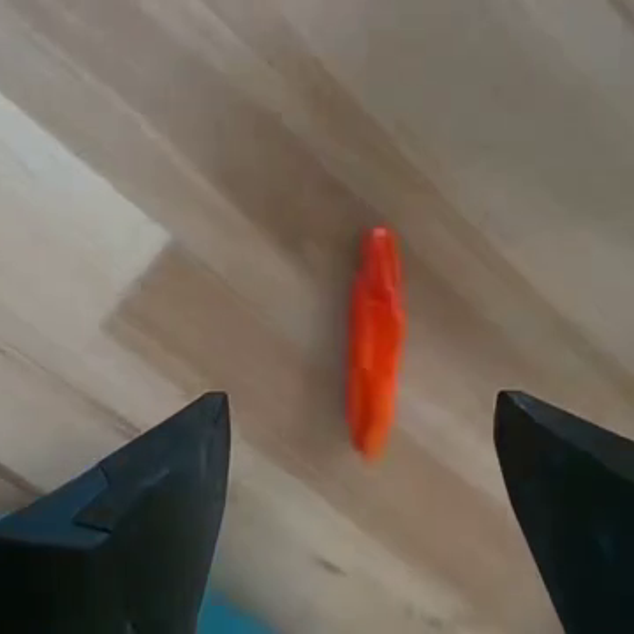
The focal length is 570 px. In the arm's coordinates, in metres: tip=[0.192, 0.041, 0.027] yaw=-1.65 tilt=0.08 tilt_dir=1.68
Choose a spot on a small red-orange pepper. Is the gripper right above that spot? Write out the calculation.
Small red-orange pepper: pixel (372, 340)
Going straight down, the gripper lands at: (375, 349)
Error right in the picture: about 0.000 m
Error up in the picture: about 0.002 m
Picture right, in the arm's axes = (cos(yaw), sin(yaw)) = (cos(-1.65), sin(-1.65)) = (-0.079, -0.997)
Picture up, in the arm's axes = (-sin(yaw), cos(yaw)) = (0.997, -0.079)
Move = error right * picture right + error up * picture up = 0.000 * (-0.079, -0.997) + 0.002 * (0.997, -0.079) = (0.002, 0.000) m
New position = tip + move = (0.192, 0.041) + (0.002, 0.000) = (0.194, 0.041) m
Distance to move = sqrt(0.002^2 + 0.000^2) = 0.002 m
Lined up (within 0.02 m)? 0.002 < 0.02, so yes
